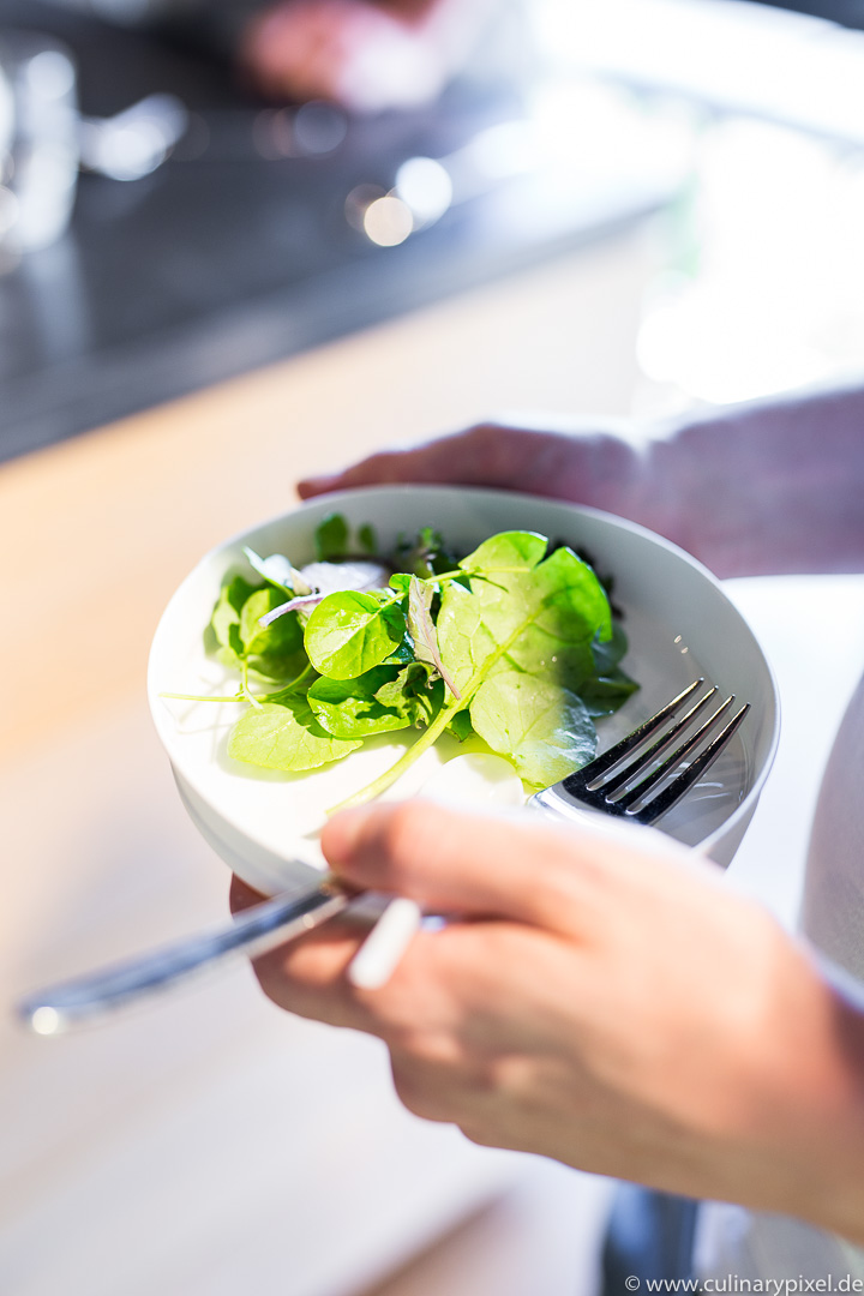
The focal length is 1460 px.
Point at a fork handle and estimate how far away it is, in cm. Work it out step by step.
Location: (181, 960)
Edge pixels: (21, 1020), (355, 895)
Span in the image = √((355 − 21)² + (1020 − 895)²) = 357 px
True span ≈ 7.3 cm
Depth = focal length × true span / span in the image = 1460 × 7.3 / 357 = 29.9 cm
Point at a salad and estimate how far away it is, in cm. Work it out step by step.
Location: (419, 653)
Edge pixels: (209, 649), (621, 653)
Span in the image = √((621 − 209)² + (653 − 649)²) = 412 px
True span ≈ 10.4 cm
Depth = focal length × true span / span in the image = 1460 × 10.4 / 412 = 36.9 cm
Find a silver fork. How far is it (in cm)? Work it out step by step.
Location: (331, 897)
Edge pixels: (27, 1021), (747, 711)
Span in the image = √((747 − 27)² + (1021 − 711)²) = 784 px
True span ≈ 16.9 cm
Depth = focal length × true span / span in the image = 1460 × 16.9 / 784 = 31.5 cm
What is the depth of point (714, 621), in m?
0.38
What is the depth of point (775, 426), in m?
0.53
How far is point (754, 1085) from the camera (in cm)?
32.2
